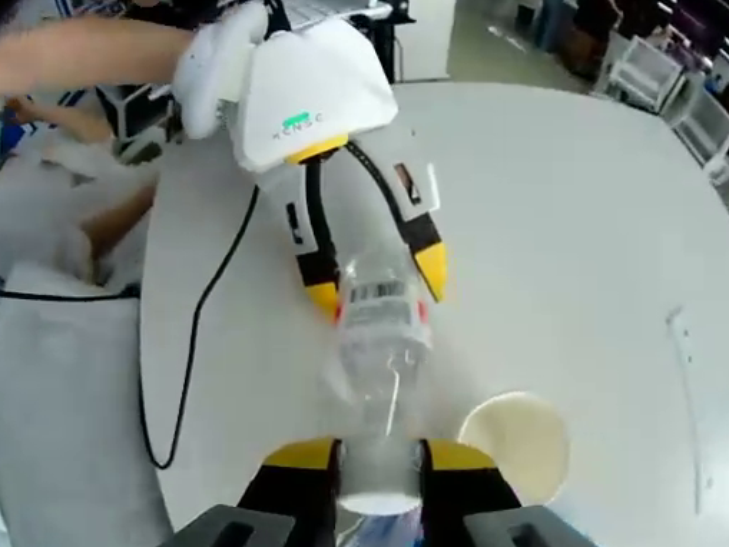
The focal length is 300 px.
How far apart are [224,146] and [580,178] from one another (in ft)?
1.553

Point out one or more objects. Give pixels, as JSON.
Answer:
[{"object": "paper cup", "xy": [514, 444]}]

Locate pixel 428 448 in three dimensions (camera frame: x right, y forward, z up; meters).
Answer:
(0.023, 0.094, -0.062)

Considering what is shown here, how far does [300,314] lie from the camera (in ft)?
0.802

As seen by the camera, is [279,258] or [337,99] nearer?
[337,99]

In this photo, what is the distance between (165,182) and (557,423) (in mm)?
480

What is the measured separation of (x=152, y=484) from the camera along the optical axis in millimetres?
186

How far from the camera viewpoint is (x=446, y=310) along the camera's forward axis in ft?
0.791

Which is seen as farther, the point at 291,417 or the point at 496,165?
the point at 496,165

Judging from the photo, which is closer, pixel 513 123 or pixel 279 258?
pixel 279 258

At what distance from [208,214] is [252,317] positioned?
0.465 ft

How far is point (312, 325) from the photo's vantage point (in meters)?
0.240

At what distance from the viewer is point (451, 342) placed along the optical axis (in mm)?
228

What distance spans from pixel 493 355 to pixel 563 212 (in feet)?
0.637

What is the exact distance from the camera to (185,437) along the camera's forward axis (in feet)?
0.652

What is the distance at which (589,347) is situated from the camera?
0.218 m

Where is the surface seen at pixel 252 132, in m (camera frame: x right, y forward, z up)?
(-0.040, 0.096, 0.052)

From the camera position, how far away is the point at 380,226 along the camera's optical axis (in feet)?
0.914
